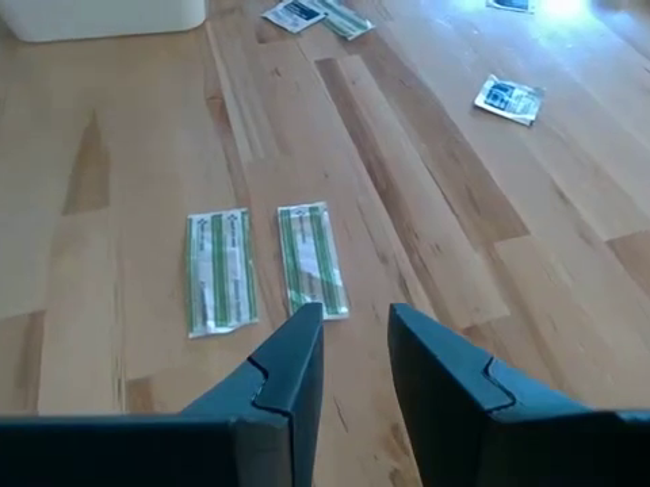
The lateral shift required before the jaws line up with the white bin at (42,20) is 26.4 cm to the left.
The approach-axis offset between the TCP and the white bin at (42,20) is 34.5 cm.
